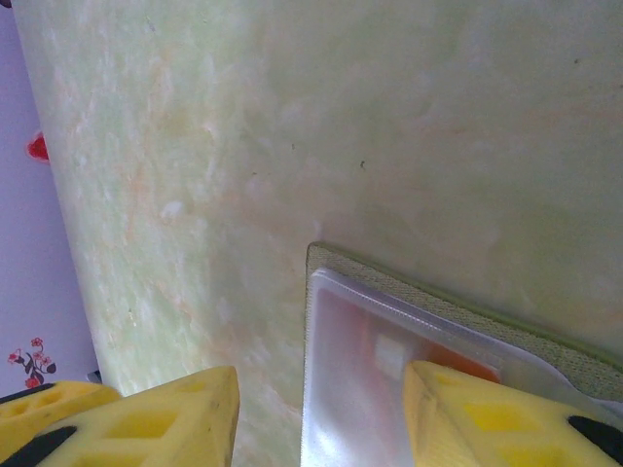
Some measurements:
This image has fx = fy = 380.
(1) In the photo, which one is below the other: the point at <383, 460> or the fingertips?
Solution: The point at <383, 460>
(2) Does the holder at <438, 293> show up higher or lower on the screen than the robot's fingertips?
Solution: Higher
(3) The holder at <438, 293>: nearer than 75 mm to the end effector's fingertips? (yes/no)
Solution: Yes
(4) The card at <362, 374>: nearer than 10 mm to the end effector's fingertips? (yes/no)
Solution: No
